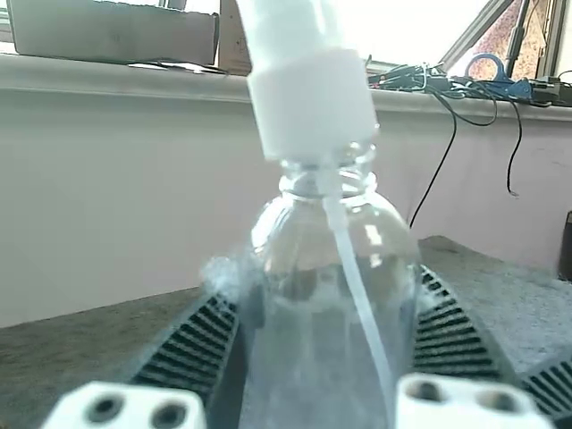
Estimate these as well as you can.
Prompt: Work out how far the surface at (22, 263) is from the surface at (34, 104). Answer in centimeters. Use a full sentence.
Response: The estimated distance from the surface at (34, 104) to the surface at (22, 263) is 15.9 cm.

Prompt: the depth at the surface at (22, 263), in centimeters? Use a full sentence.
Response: The range from the camera to the surface at (22, 263) is 41.0 cm.

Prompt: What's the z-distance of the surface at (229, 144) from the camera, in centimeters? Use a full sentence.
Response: The distance between the lens and the surface at (229, 144) is 50.3 cm.

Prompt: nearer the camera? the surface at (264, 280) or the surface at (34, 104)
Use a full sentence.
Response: Of the surface at (264, 280) and the surface at (34, 104), the shallower in depth is the surface at (264, 280).

